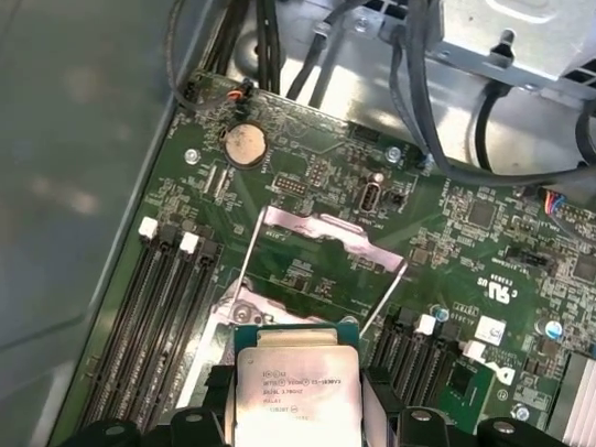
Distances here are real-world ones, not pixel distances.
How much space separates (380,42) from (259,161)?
0.10 metres

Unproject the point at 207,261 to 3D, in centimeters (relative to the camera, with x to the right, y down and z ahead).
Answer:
(-4.2, 1.8, 20.2)

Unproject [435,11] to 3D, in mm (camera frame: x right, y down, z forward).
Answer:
(46, -71, 146)

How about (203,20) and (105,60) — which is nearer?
(105,60)

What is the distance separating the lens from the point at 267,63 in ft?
0.76

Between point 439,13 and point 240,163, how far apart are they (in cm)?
10.9

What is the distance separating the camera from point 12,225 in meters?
0.12

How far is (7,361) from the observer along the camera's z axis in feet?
0.49

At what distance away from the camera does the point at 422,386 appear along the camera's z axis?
215 mm

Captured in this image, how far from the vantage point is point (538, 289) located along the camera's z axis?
22.2cm

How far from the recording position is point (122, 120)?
17.0 cm

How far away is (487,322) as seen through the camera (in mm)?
220

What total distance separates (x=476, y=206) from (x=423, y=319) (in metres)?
0.07

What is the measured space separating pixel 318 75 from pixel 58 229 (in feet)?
0.50

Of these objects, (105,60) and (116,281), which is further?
(116,281)

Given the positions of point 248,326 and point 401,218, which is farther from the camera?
point 401,218

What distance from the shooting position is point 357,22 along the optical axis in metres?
0.23

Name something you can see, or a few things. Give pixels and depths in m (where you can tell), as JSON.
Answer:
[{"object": "thin lever rod", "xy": [248, 259]}, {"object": "cpu cover", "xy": [312, 226], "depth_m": 0.218}]
